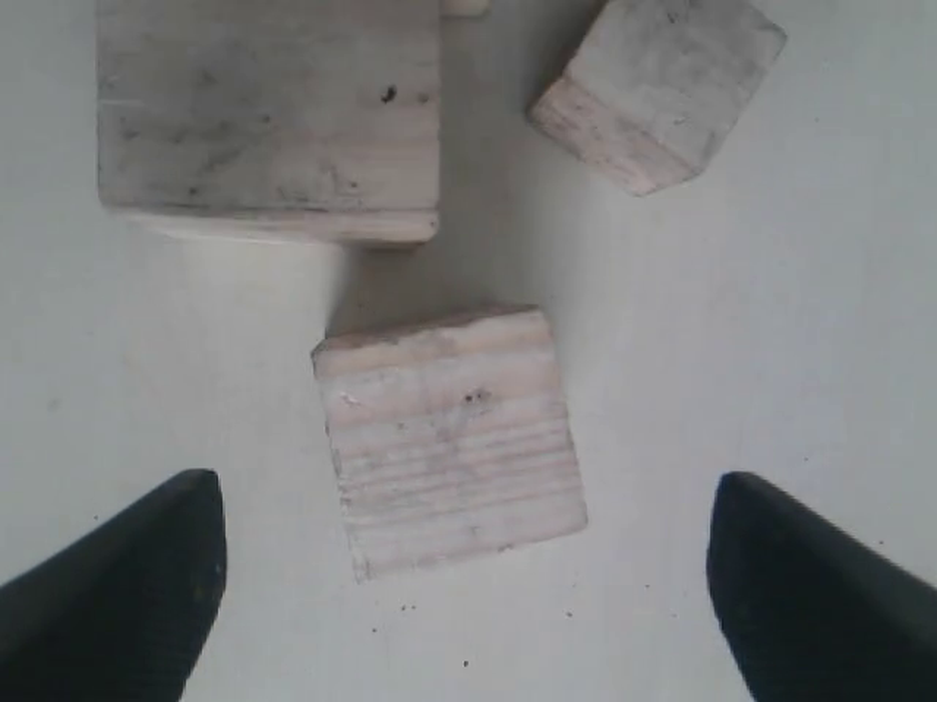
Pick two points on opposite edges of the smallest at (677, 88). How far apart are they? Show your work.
True size ≈ 4.0 cm
Opposite edges: (590, 28), (732, 126)
Size in the image = sqrt((732 - 590)^2 + (126 - 28)^2) = 173 px
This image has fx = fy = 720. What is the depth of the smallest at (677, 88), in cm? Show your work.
Depth = focal length * true size / size in the image = 720 * 4.0 / 173 = 16.6 cm
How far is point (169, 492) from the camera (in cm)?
10.5
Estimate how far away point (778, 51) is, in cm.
16.8
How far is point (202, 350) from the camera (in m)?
0.190
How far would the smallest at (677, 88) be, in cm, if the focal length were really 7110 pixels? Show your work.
Depth = focal length * true size / size in the image = 7110 * 4.0 / 173 = 164.4 cm
